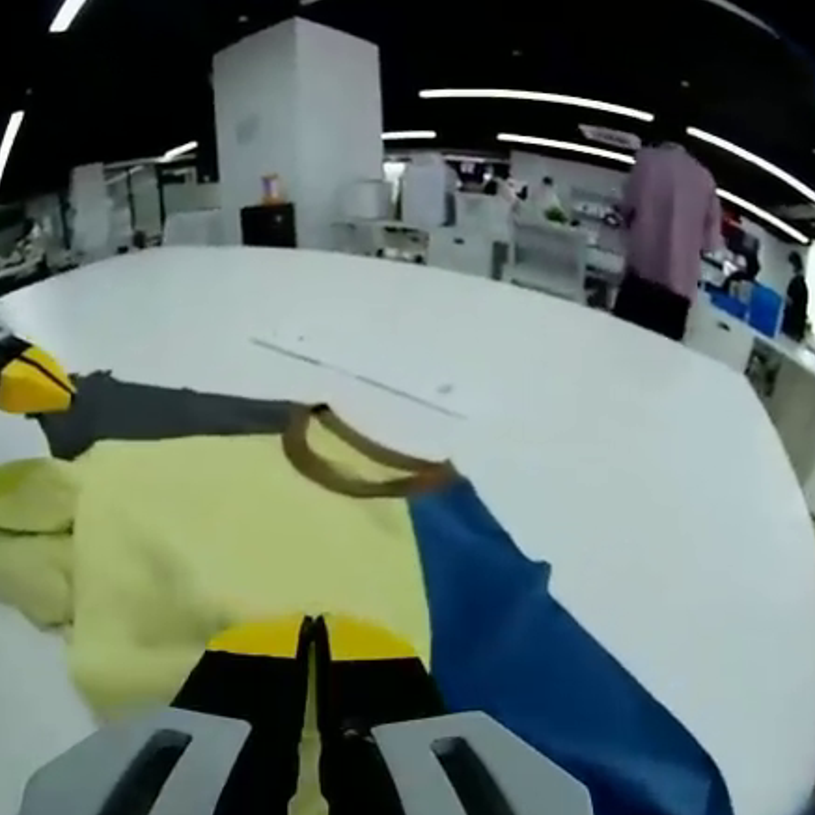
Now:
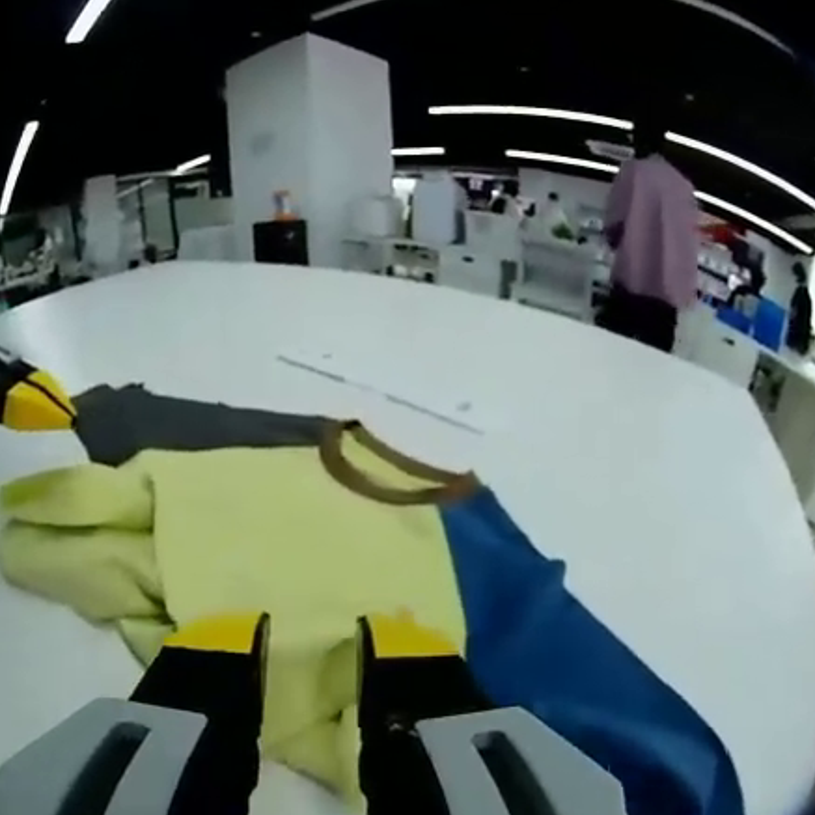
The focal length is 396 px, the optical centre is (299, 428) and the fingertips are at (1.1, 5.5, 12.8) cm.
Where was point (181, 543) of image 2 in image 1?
[137, 540]
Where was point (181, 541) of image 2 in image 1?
[137, 538]
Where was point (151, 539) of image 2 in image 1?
[99, 538]
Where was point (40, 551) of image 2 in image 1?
out of view
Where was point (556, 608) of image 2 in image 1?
[538, 614]
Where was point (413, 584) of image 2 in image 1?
[377, 583]
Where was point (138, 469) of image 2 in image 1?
[93, 461]
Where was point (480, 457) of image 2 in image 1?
[461, 447]
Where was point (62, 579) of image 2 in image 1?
[13, 581]
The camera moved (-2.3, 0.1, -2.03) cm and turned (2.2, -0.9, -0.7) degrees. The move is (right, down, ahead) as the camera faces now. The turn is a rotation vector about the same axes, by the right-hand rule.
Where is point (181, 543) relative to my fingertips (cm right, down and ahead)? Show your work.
In image 1: (137, 540)
Lens distortion: too large to triangulate
Depth by eye ≈ 21.4 cm
Right of the camera ≈ -6.8 cm
Down from the camera ≈ 6.6 cm
Offset = (right, down, depth) - fingertips = (-6.8, 6.6, 21.4) - (1.1, 5.5, 12.8) = (-7.9, 1.1, 8.6) cm
Would closing now pinch that exact spot? no
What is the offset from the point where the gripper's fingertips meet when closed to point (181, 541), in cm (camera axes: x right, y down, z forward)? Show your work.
In image 1: (137, 538)
Lens distortion: too large to triangulate
Depth by eye ≈ 21.5 cm
Right of the camera ≈ -6.8 cm
Down from the camera ≈ 6.5 cm
Offset = (right, down, depth) - fingertips = (-6.8, 6.5, 21.5) - (1.1, 5.5, 12.8) = (-7.9, 1.0, 8.7) cm
Would closing now pinch that exact spot? no
